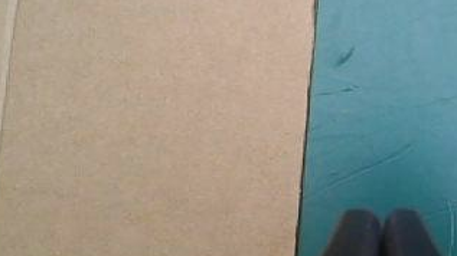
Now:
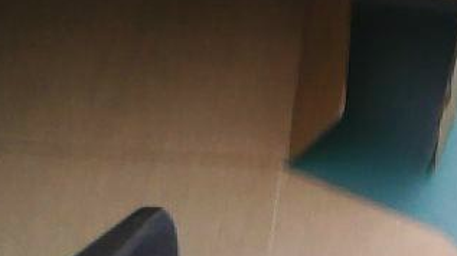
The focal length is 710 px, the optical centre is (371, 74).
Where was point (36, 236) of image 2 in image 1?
out of view
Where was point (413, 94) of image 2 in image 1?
out of view
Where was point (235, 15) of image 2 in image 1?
out of view
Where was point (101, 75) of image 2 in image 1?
out of view
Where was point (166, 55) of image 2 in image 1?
out of view
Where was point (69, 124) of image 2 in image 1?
out of view
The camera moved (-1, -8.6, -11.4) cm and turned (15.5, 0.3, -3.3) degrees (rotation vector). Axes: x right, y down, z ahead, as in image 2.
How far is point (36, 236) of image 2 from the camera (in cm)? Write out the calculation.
Same point in image 1: out of view, so can't triangulate
Depth by eye ≈ 35.7 cm
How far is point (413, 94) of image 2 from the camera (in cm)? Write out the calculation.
Same point in image 1: out of view, so can't triangulate
Depth by eye ≈ 39.1 cm
